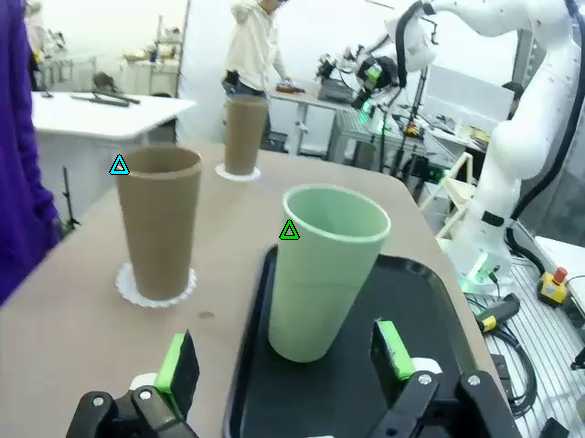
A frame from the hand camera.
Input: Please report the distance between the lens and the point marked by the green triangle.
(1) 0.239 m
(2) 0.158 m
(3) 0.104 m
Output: (1)
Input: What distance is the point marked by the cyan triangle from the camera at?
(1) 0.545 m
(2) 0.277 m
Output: (2)
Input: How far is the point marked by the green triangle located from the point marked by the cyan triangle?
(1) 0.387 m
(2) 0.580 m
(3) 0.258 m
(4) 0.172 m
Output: (4)
